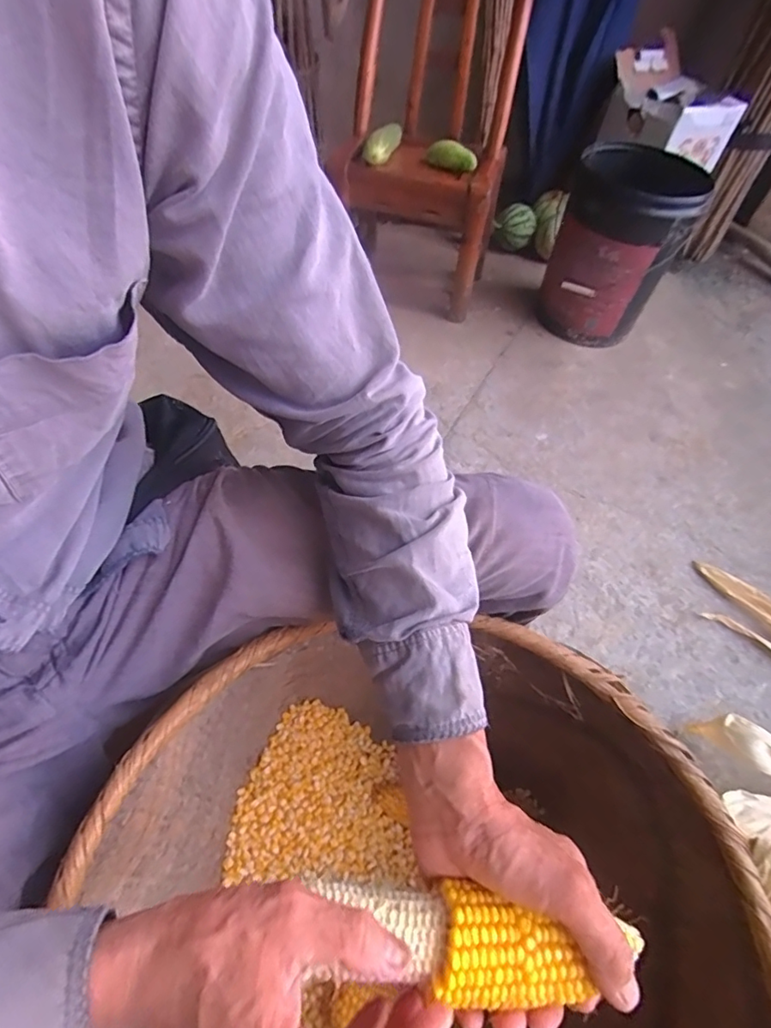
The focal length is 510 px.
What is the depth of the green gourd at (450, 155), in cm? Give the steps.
Endpoints: (427, 149), (477, 163)
True size ≈ 12.0 cm
Apparent size = √((477 − 427)² + (163 − 149)²) = 52 px
Depth = focal length × true size / apparent size = 510 × 12.0 / 52 = 117.7 cm
